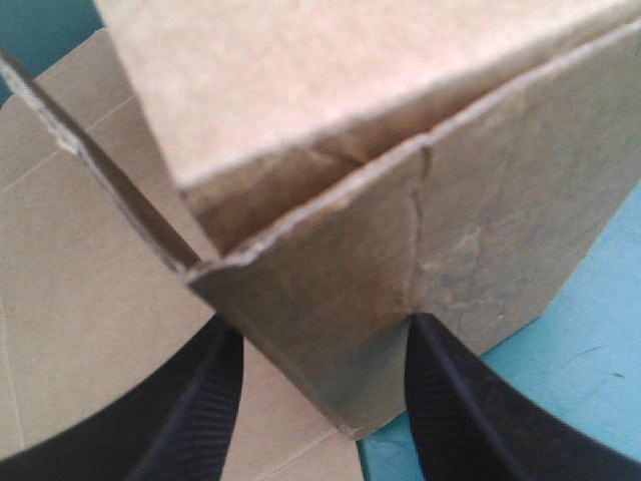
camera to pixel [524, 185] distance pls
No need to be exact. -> 9 cm
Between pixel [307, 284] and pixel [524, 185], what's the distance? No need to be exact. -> 5 cm
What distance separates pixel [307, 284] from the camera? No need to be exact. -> 8 cm
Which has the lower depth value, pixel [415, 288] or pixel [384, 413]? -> pixel [415, 288]
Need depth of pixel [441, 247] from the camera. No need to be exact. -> 10 cm
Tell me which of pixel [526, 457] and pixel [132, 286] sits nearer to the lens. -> pixel [526, 457]
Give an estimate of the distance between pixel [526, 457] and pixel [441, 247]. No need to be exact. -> 4 cm
